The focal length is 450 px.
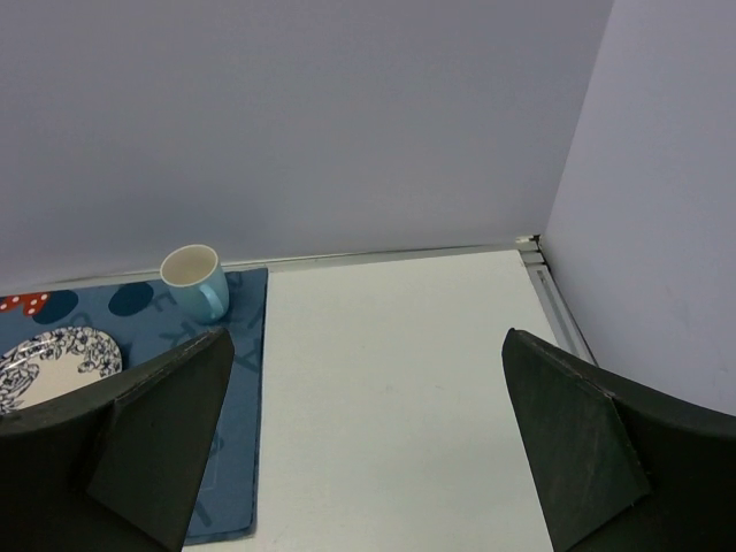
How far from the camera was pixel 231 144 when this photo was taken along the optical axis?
0.620 metres

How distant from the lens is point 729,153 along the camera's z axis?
38.3 centimetres

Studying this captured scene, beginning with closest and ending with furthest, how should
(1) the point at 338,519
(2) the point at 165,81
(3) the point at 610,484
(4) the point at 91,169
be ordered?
1. (3) the point at 610,484
2. (1) the point at 338,519
3. (2) the point at 165,81
4. (4) the point at 91,169

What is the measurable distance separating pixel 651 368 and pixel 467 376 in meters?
0.216

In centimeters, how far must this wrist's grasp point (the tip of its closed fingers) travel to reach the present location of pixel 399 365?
49.3

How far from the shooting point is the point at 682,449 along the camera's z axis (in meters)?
0.062

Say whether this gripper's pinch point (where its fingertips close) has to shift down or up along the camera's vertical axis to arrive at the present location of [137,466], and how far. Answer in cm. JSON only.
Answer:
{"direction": "down", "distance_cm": 1.8}

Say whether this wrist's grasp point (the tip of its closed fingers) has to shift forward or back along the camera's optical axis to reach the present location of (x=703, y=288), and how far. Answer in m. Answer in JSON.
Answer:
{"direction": "forward", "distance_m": 0.280}

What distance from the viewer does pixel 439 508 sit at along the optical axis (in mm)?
500

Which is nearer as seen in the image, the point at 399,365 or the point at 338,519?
the point at 338,519

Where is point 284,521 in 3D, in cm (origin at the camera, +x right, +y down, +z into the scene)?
(-8.8, 27.5, 50.0)

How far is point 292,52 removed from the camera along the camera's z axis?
0.534 metres

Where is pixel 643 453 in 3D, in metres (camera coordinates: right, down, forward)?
(0.045, 0.029, 0.072)

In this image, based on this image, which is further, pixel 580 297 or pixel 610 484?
pixel 580 297

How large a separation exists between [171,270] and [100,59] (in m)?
0.279

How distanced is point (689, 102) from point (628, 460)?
1.553ft

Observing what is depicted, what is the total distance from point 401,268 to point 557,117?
0.320 meters

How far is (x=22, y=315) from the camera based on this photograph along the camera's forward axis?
730mm

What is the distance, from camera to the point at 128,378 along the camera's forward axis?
0.098m

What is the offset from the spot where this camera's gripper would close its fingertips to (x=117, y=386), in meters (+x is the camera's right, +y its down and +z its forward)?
(-0.051, 0.003, -0.056)

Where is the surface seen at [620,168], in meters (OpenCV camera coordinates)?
(0.309, -0.127, 0.541)

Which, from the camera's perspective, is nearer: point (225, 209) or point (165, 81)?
point (165, 81)

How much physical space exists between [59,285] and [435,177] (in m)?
0.665

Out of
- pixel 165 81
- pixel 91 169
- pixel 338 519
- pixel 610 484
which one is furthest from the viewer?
pixel 91 169

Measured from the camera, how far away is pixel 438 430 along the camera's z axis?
56.1 centimetres

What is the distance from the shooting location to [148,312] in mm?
719

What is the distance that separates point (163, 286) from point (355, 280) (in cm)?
32.2
